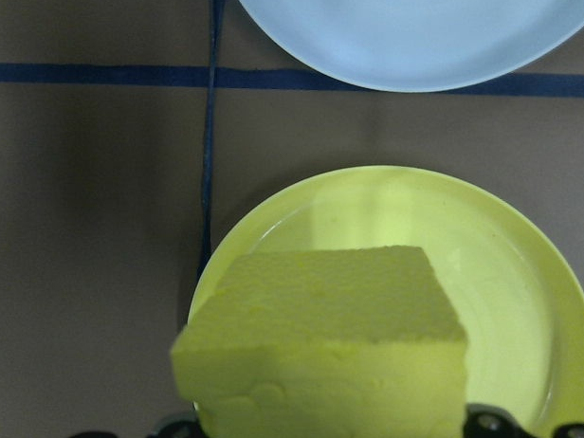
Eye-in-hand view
Query: I need to know which of the spot at pixel column 185, row 371 and the round yellow plate at pixel column 503, row 288 is farther from the camera.
Result: round yellow plate at pixel column 503, row 288
Query: is the round pale blue plate at pixel column 410, row 37 nearer to camera compared to the spot at pixel column 35, row 365
Result: yes
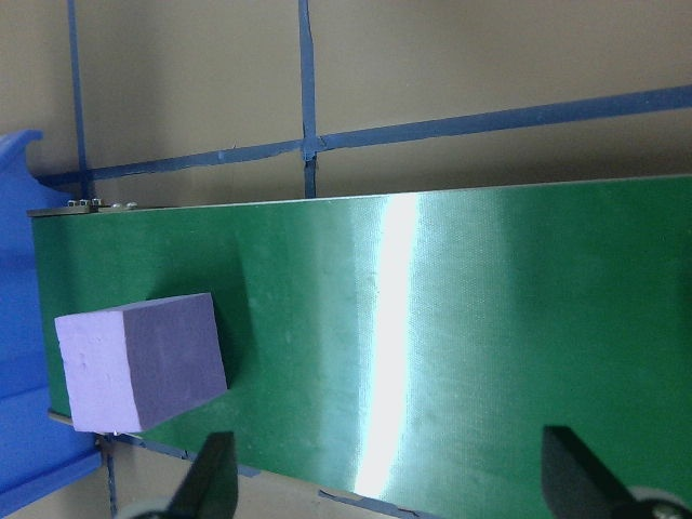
Query: I need to know which of the purple block at pixel column 142, row 359 and the spot at pixel column 398, row 70 is farther from the camera.
Result: spot at pixel column 398, row 70
Query: is the spot at pixel column 121, row 301 nearer to camera compared to the spot at pixel column 196, row 394
Result: no
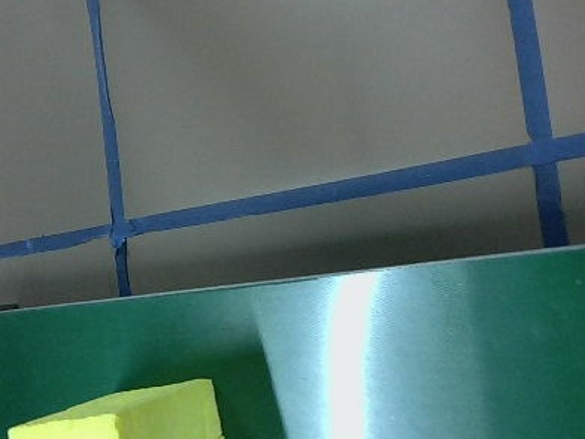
Query: is the spot at pixel column 182, row 172 nearer to camera compared to the spot at pixel column 361, row 120
Result: no
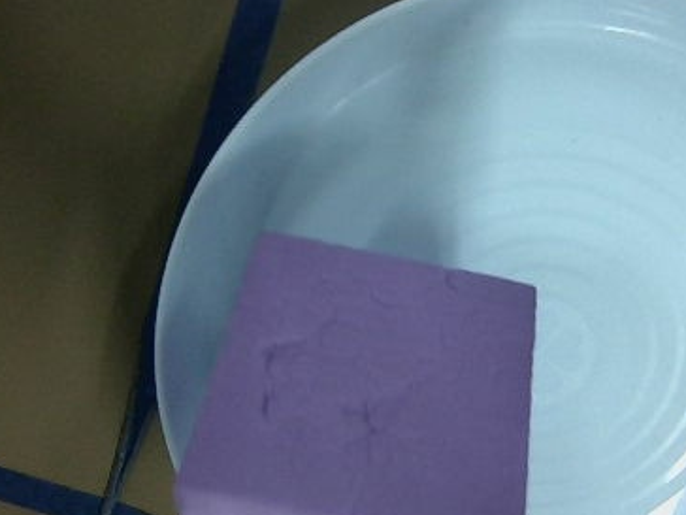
Query: is the spot at pixel column 462, row 204 nearer to camera compared to the spot at pixel column 362, row 372
Result: no
